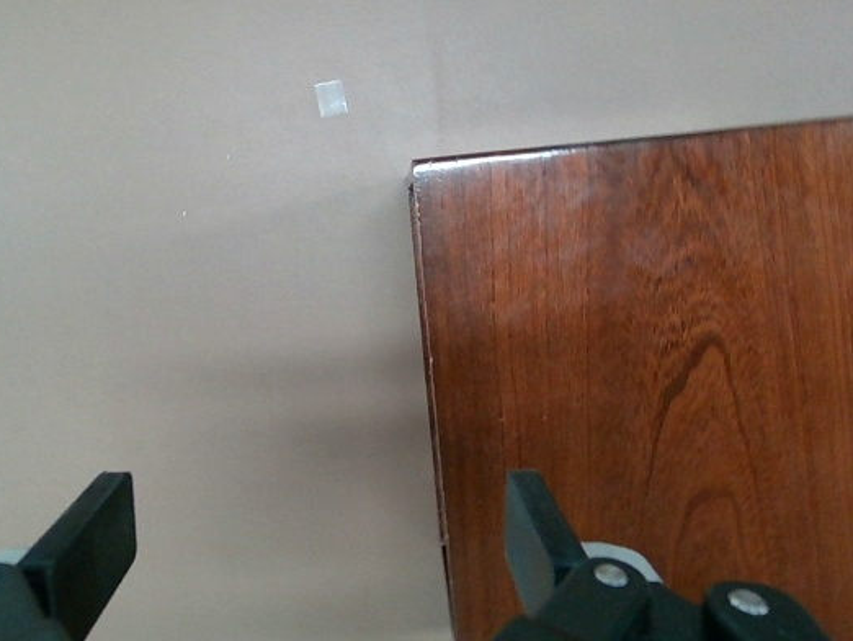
Sideways move to line up with the glossy mahogany-coloured wooden box located at (x=651, y=365), please.
17.2 cm right

Report the distance the glossy mahogany-coloured wooden box located at (x=651, y=365) lies ahead of the fingertips along the gripper's heading.
~18.9 cm

